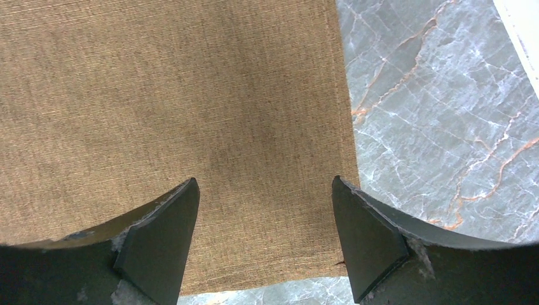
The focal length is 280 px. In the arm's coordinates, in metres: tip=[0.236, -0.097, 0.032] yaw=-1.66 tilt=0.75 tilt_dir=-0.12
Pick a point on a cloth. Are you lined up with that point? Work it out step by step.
Cloth: pixel (163, 91)
Where the gripper would land if it went straight down: (264, 174)
Error right in the image ~ -0.062 m
Error up in the image ~ 0.052 m
Image right, in the arm's axes = (cos(yaw), sin(yaw)) = (cos(-1.66), sin(-1.66)) = (-0.089, -0.996)
Image up, in the arm's axes = (-sin(yaw), cos(yaw)) = (0.996, -0.089)
Move = error right * image right + error up * image up = -0.062 * (-0.089, -0.996) + 0.052 * (0.996, -0.089) = (0.057, 0.057) m
New position = tip + move = (0.236, -0.097) + (0.057, 0.057) = (0.293, -0.040) m
Distance to move = sqrt(0.057**2 + 0.057**2) = 0.081 m
Lined up (within 0.02 m)? 0.081 >= 0.02, so no
